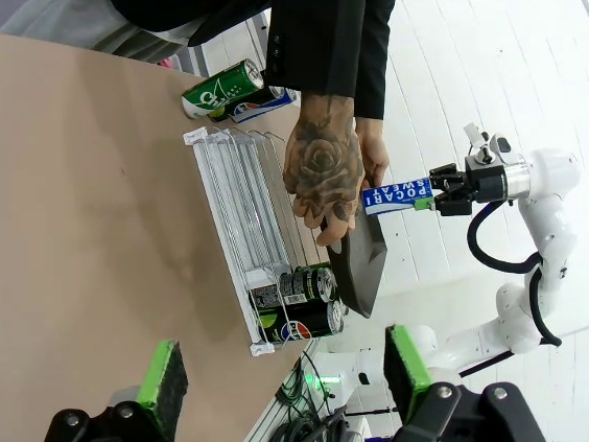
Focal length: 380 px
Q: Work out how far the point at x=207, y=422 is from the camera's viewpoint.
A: I'd estimate 0.45 meters.
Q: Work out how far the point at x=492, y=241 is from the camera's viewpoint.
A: I'd estimate 1.55 meters.
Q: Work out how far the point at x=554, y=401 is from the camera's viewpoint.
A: I'd estimate 1.55 meters.
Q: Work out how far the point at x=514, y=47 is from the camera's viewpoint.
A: I'd estimate 1.34 meters.
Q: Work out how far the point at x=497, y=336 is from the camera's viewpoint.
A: I'd estimate 0.79 meters.
